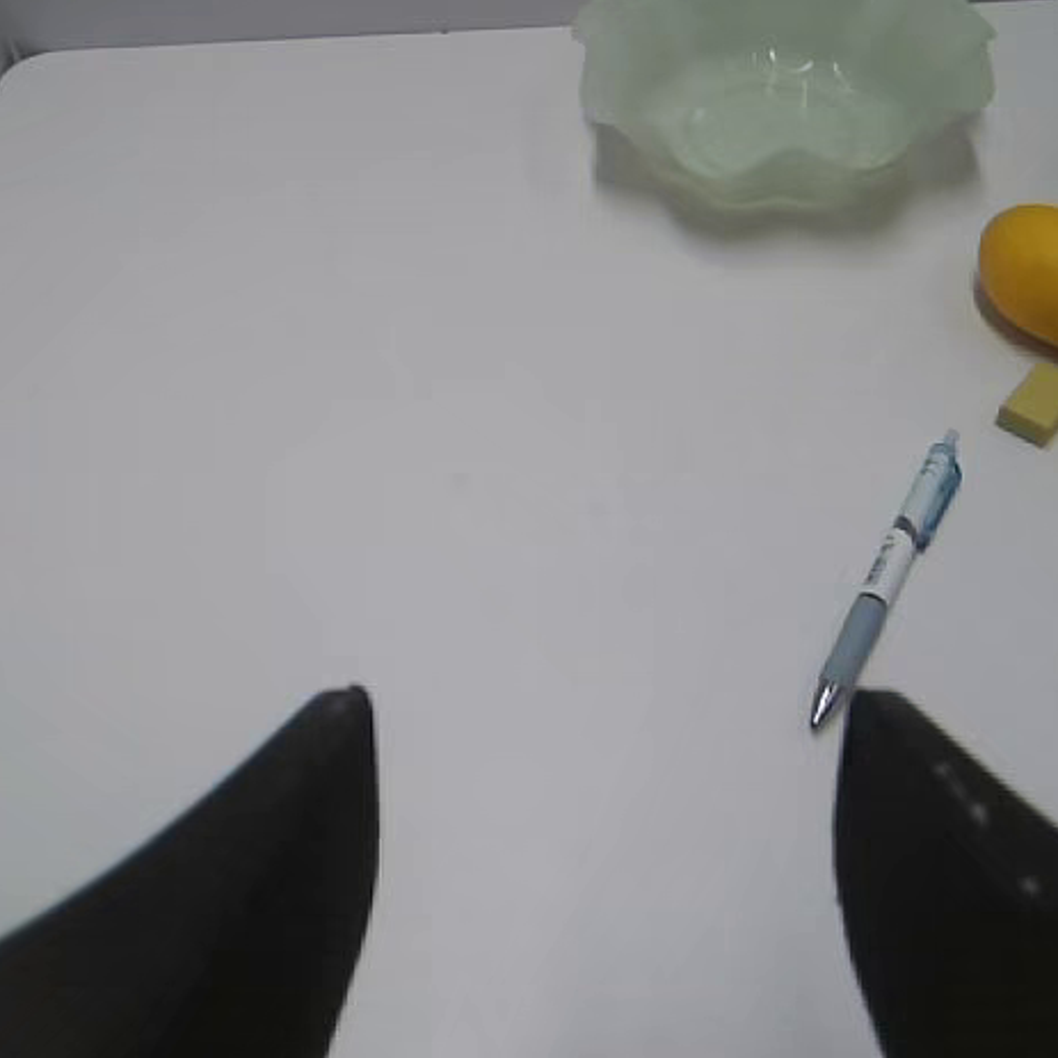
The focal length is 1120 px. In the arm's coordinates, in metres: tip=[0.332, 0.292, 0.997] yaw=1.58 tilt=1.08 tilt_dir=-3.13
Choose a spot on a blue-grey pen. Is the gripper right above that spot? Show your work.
Blue-grey pen: at (890, 581)
Where the gripper would land: below the picture
Error right in the picture: about 0.110 m
Error up in the picture: about 0.184 m
Picture right, in the arm's axes = (cos(yaw), sin(yaw)) = (cos(1.58), sin(1.58)) = (-0.009, 1.000)
Picture up, in the arm's axes = (-sin(yaw), cos(yaw)) = (-1.000, -0.009)
Move = error right * picture right + error up * picture up = 0.110 * (-0.009, 1.000) + 0.184 * (-1.000, -0.009) = (-0.185, 0.108) m
Goal = tip + move = (0.332, 0.292) + (-0.185, 0.108) = (0.147, 0.400) m
Distance to move = sqrt((-0.185)^2 + 0.108^2) = 0.214 m
Lined up (within 0.02 m)? 0.214 >= 0.02, so no
